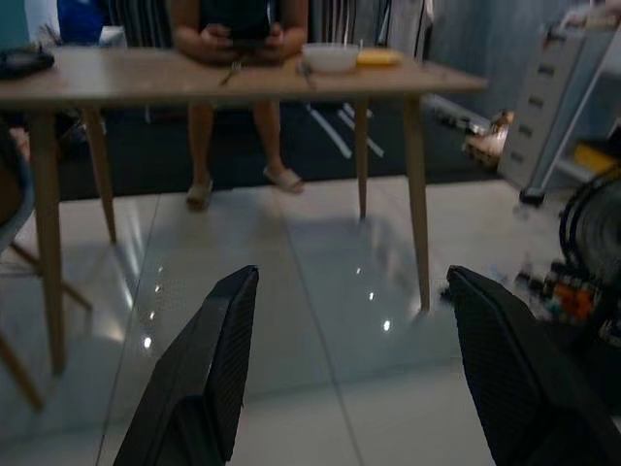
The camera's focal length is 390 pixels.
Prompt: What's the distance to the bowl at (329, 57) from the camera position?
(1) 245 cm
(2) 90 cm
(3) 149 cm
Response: (2) 90 cm

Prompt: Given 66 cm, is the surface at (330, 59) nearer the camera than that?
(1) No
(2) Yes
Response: (1) No

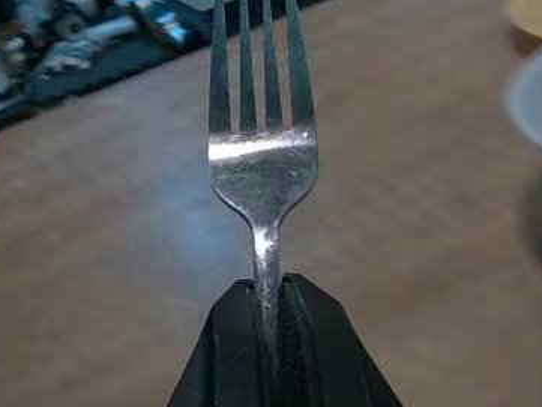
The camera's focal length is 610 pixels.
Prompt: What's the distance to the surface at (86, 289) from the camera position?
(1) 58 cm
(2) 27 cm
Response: (2) 27 cm

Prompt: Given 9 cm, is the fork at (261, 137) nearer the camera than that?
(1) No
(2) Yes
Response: (1) No

